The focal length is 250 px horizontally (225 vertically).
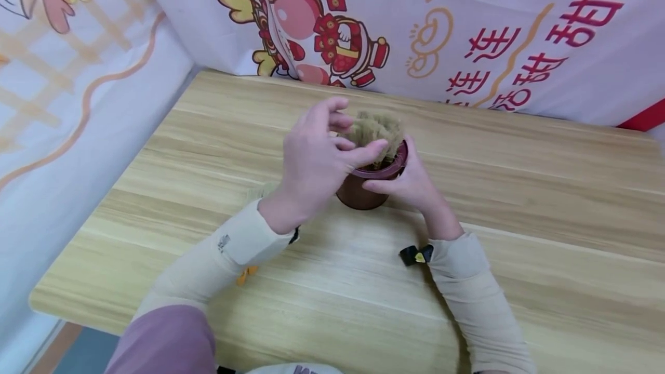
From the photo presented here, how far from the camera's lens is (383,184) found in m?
0.32

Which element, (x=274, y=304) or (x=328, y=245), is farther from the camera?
(x=328, y=245)

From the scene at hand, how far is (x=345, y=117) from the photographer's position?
0.872 ft

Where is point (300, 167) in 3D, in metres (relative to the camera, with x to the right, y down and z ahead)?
(-0.033, -0.018, 0.219)

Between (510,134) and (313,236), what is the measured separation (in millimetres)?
457

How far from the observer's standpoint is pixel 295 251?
412mm

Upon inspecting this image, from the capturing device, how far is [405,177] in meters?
0.33

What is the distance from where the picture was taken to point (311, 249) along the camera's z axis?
1.357 ft

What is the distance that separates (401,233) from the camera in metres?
0.43

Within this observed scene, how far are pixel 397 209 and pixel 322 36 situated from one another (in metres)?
0.40

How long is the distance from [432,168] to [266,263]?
353mm

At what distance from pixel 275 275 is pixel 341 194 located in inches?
7.14

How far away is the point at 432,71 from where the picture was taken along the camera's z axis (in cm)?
47.7

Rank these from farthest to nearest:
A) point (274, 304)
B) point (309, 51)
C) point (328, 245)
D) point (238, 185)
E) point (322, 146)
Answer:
point (309, 51) > point (238, 185) > point (328, 245) > point (274, 304) > point (322, 146)

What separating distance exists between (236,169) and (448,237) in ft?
1.29

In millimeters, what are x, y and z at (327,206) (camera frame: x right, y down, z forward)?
(-18, 41, 450)

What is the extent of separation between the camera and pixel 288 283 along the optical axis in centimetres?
38.6

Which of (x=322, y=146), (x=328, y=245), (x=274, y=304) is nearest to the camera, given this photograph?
(x=322, y=146)

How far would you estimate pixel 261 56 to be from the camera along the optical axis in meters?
0.59

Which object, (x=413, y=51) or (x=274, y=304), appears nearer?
(x=274, y=304)

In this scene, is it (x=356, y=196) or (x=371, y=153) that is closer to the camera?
(x=371, y=153)

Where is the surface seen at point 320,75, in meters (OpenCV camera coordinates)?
(-0.039, -0.279, 0.566)

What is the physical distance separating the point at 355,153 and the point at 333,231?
22.7 cm
